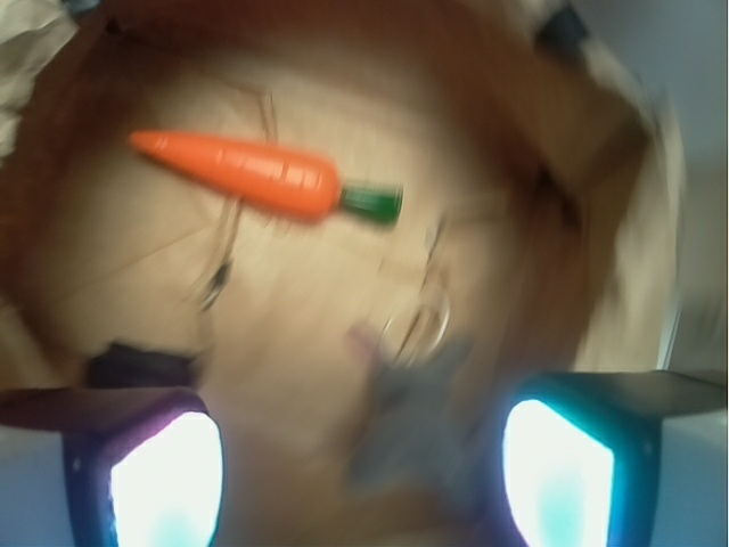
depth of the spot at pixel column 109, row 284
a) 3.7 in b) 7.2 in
b) 7.2 in
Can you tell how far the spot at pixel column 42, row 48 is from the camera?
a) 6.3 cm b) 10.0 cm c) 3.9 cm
b) 10.0 cm
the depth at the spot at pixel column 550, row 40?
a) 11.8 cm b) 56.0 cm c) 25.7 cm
a) 11.8 cm
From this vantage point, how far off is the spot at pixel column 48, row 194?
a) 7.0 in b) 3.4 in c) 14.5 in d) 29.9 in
a) 7.0 in
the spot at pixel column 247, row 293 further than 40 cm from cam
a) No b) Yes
a) No
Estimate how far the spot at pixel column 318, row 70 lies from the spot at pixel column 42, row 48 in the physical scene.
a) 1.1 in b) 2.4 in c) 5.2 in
c) 5.2 in
